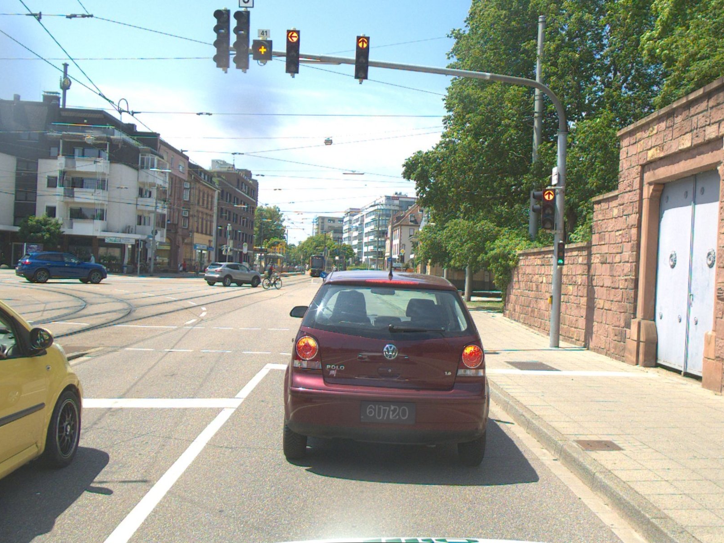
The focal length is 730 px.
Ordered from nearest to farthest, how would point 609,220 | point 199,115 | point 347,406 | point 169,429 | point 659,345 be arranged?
point 347,406, point 169,429, point 659,345, point 609,220, point 199,115

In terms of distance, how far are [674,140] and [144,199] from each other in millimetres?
70856

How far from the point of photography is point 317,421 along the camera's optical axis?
5.35 metres

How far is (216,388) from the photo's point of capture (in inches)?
348

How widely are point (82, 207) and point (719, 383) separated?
228 feet

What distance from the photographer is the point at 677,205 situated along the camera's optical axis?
37.5 ft

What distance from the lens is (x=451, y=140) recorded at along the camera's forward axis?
26018 mm

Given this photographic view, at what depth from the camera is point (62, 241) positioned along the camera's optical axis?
7383 cm

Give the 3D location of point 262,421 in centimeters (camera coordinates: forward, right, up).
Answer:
(712, -96, -139)

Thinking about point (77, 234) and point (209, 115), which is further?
point (77, 234)

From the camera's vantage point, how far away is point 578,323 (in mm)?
15719

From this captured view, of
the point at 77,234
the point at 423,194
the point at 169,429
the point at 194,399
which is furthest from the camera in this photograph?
the point at 77,234

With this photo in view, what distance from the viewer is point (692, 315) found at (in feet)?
35.2

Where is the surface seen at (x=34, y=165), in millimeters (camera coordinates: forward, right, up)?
(71069, -31452, 9700)

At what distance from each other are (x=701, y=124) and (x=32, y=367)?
905 centimetres

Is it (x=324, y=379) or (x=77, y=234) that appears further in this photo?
(x=77, y=234)

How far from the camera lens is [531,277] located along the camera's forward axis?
20.2 metres

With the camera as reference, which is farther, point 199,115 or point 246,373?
point 199,115

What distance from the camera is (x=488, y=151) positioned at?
25470 mm

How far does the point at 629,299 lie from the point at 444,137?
14586 mm

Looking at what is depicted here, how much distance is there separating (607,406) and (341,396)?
3871 millimetres

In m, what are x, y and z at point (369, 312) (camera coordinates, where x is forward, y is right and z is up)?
(5.80, 0.06, -0.31)

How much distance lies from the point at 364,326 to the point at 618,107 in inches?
835
